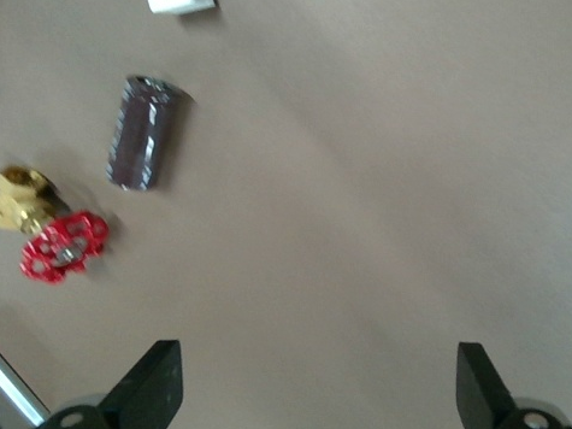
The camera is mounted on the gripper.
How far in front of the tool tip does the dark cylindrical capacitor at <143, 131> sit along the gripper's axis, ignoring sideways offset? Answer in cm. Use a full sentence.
The along-axis distance from the fingertips to the dark cylindrical capacitor at <143, 131> works out to 10.6cm.

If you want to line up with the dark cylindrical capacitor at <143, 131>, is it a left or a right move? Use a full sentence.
To bring the tool in line with the dark cylindrical capacitor at <143, 131>, nudge it left.

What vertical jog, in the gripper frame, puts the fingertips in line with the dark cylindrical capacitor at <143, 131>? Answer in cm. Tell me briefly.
The gripper should go 8.6cm up.

